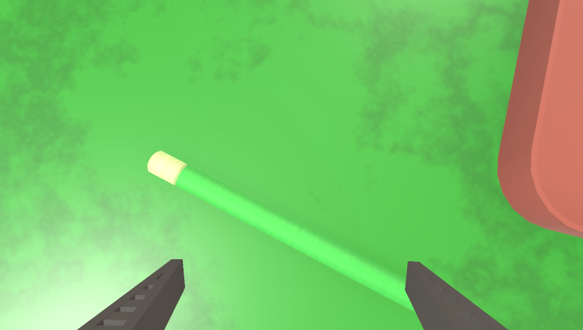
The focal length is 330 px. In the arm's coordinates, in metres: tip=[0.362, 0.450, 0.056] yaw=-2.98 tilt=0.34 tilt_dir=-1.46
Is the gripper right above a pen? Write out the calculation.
Pen: at (280, 227)
Spot straight below the gripper: (294, 264)
Offset right in the image ≈ -0.005 m
Offset up in the image ≈ 0.016 m
Image right, in the arm's axes = (cos(yaw), sin(yaw)) = (cos(-2.98), sin(-2.98)) = (-0.987, -0.161)
Image up, in the arm's axes = (-sin(yaw), cos(yaw)) = (0.161, -0.987)
Move = offset right · image right + offset up · image up = -0.005 · (-0.987, -0.161) + 0.016 · (0.161, -0.987) = (0.008, -0.015) m
Goal = tip + move = (0.362, 0.450) + (0.008, -0.015) = (0.370, 0.435) m
Distance to move = √(0.008² + (-0.015)²) = 0.017 m
Lined up (within 0.02 m)? 0.017 < 0.02, so yes
